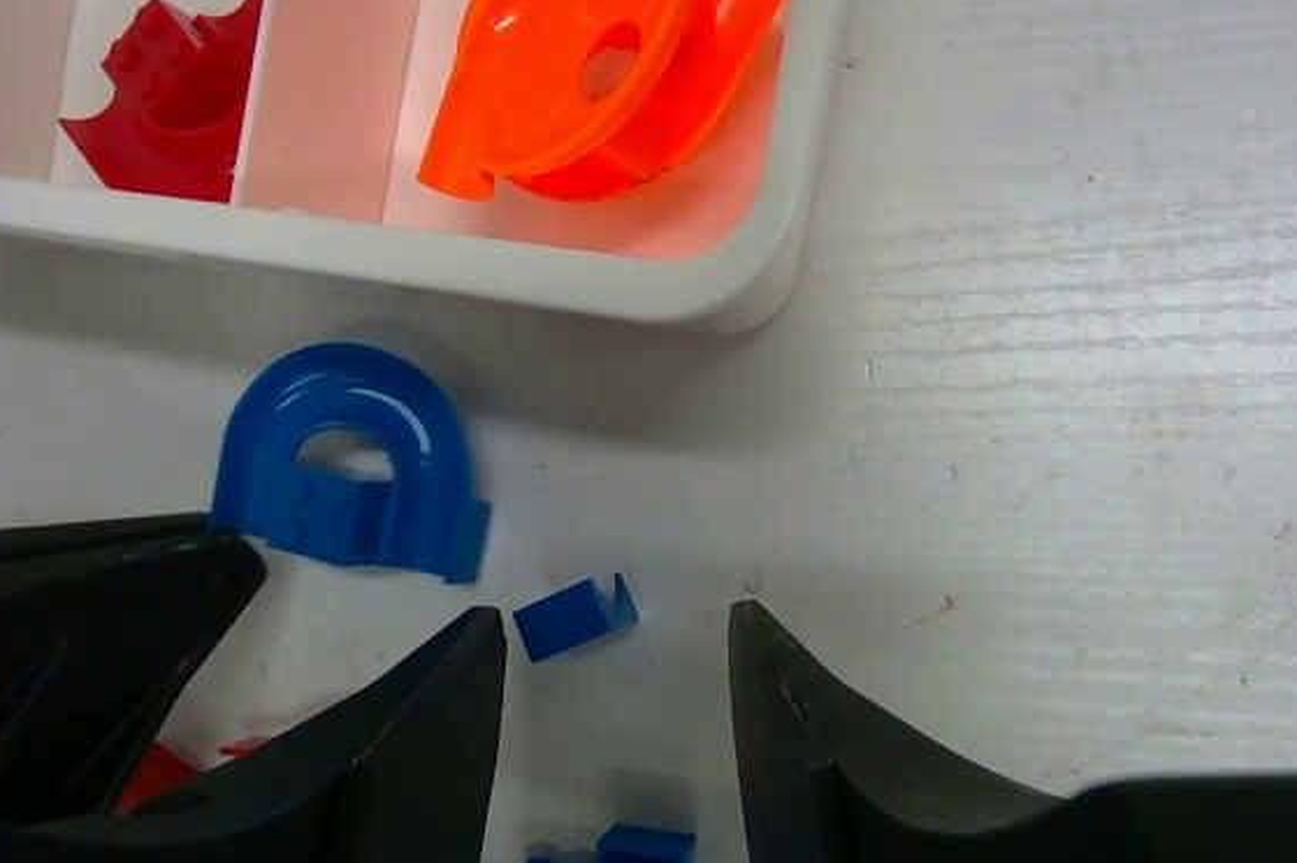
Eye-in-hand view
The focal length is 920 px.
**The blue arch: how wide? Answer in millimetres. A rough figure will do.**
about 48 millimeters

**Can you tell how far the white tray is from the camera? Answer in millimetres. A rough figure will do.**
about 186 millimeters

